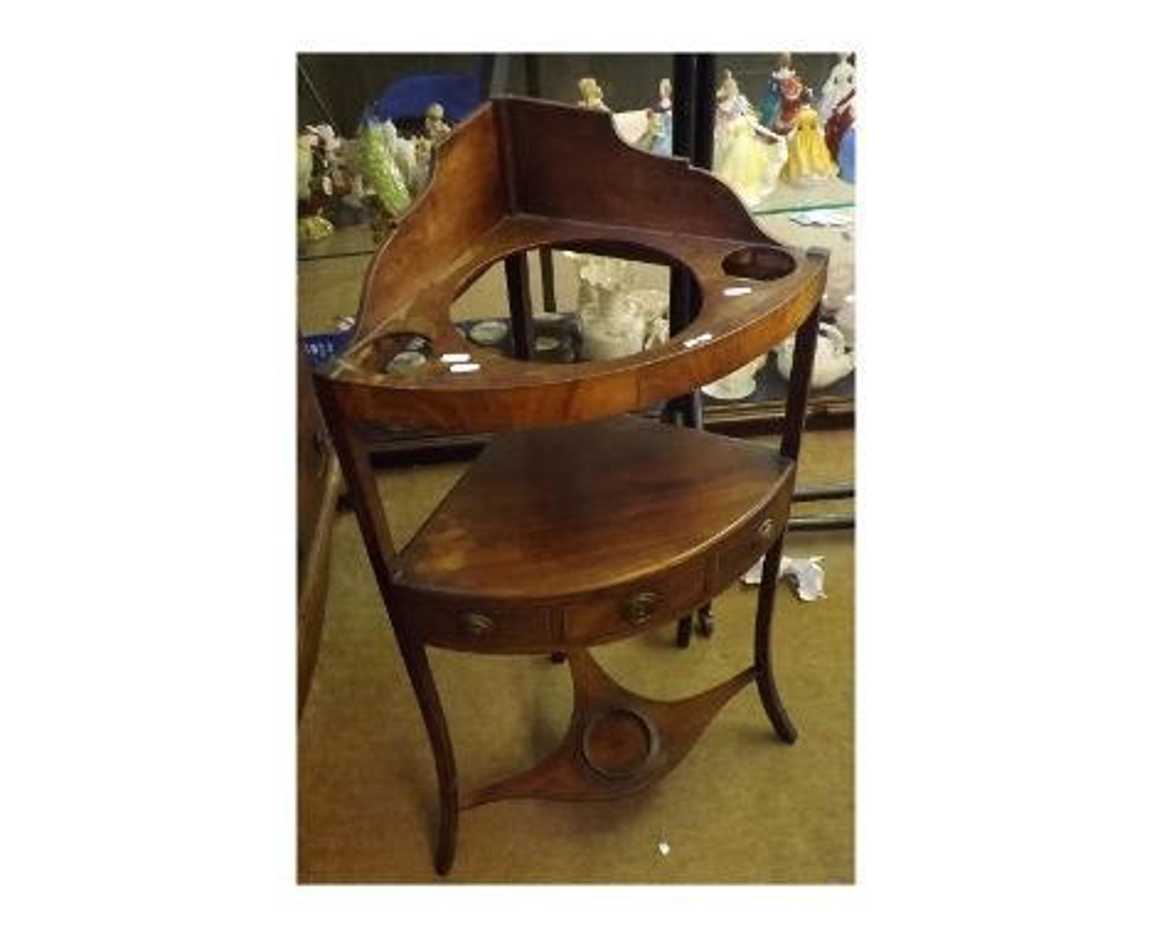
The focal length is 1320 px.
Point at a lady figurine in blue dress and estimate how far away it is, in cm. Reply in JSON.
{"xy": [660, 124], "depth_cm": 206.0}
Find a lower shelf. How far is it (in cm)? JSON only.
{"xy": [614, 739], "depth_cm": 185.9}
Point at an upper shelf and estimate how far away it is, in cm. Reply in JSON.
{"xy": [579, 212], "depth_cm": 166.3}
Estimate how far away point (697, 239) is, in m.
1.600
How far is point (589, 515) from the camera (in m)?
1.580
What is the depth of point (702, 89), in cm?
171.4
